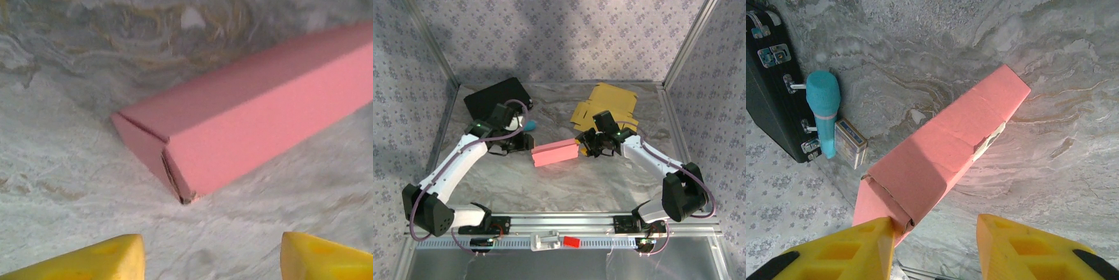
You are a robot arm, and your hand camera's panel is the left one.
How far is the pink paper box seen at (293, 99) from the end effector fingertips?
About 9 cm

